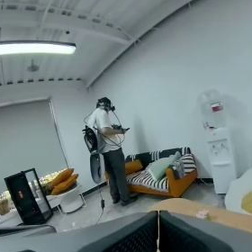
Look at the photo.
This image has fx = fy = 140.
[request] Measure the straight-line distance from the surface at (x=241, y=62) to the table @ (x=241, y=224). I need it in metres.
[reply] 1.70m
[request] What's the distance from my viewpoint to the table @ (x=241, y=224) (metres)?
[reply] Roughly 0.40m.
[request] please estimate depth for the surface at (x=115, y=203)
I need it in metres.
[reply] Roughly 2.14m.
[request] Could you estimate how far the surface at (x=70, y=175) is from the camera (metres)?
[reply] Its depth is about 2.50m.
